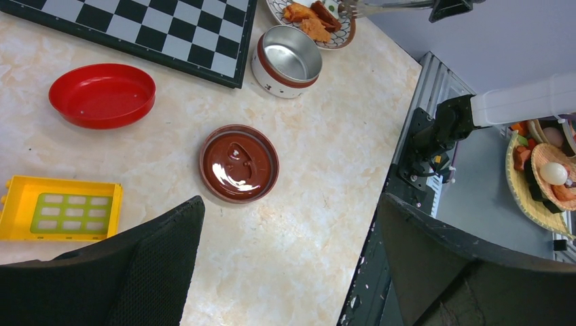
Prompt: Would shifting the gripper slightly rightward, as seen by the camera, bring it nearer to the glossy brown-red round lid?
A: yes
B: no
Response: B

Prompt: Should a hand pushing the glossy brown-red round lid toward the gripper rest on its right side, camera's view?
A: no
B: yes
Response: A

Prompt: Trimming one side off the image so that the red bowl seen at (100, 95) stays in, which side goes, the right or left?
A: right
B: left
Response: A

